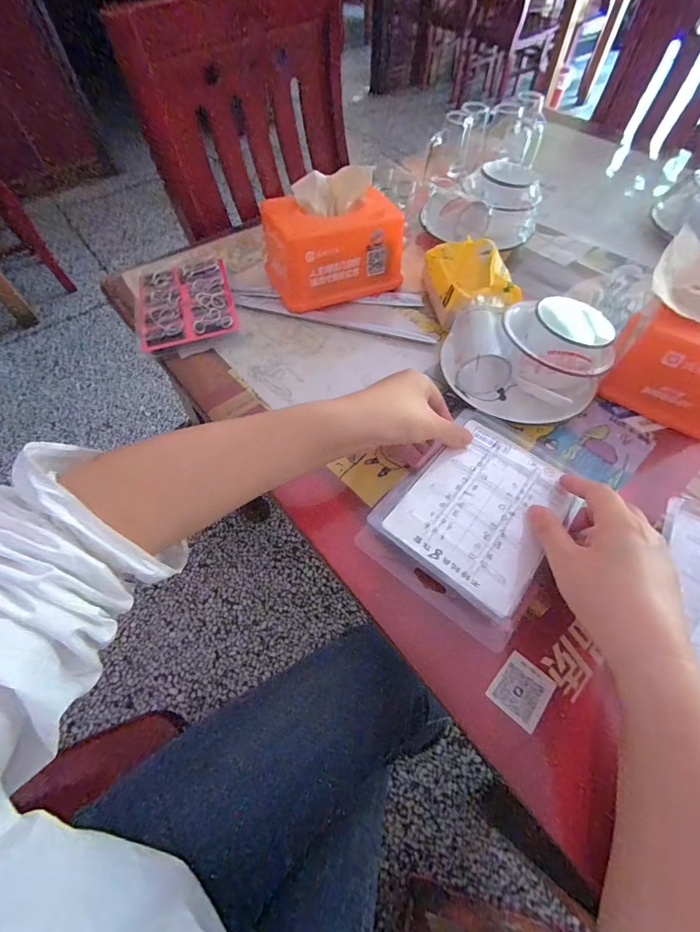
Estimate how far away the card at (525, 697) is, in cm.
26.8
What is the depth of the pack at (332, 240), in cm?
46.8
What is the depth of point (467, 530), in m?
0.31
